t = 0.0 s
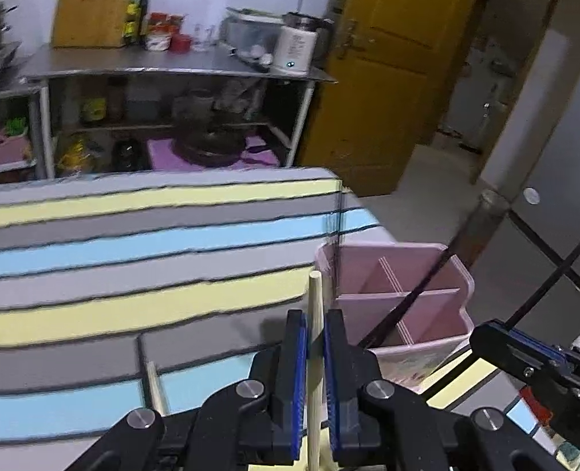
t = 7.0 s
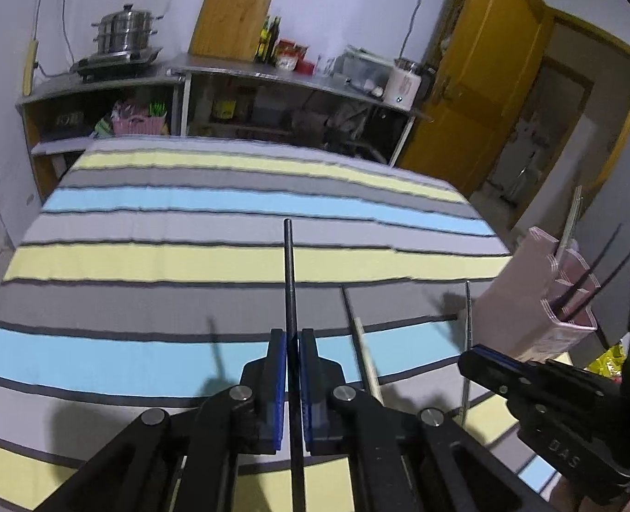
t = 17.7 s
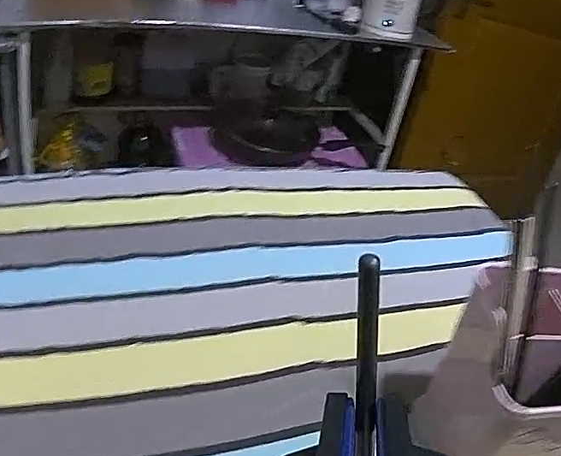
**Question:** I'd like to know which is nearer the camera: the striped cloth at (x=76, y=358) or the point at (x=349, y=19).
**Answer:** striped cloth at (x=76, y=358)

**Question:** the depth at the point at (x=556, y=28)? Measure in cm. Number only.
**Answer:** 155

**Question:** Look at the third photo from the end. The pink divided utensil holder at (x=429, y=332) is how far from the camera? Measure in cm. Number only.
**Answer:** 34

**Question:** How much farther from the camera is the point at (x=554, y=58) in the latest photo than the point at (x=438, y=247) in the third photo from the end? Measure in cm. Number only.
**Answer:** 130

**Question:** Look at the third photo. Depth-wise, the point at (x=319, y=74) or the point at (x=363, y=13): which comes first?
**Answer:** point at (x=363, y=13)

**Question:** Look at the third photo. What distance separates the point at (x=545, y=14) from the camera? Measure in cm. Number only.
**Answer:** 150

